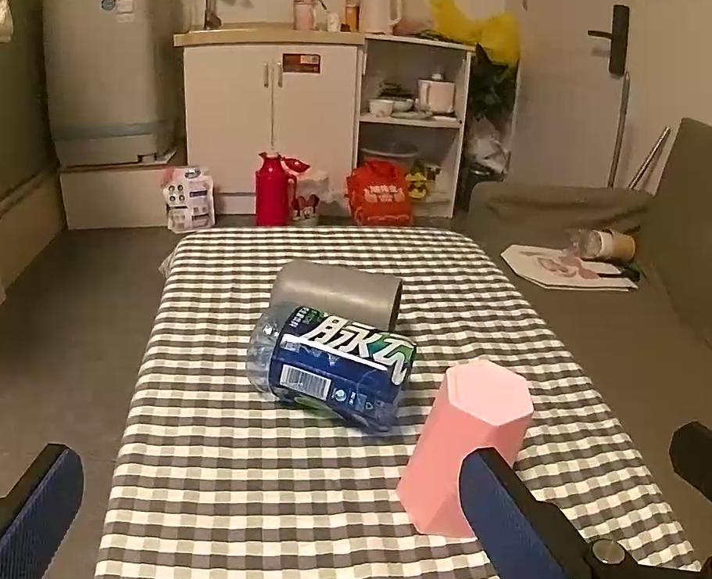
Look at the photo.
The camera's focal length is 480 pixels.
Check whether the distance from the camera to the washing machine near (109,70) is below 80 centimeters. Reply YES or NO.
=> NO
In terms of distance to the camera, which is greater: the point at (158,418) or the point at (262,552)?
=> The point at (158,418)
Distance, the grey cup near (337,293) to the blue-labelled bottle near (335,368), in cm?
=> 8.5 centimeters
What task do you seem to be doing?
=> Possibly picking up or tidying the tabletop items
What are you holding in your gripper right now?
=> Nothing, as far as I can see
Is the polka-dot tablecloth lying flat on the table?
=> The tablecloth has a checked pattern, not polka dots, and it lies mostly flat.
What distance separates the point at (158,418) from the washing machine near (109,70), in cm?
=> 171.7 centimeters
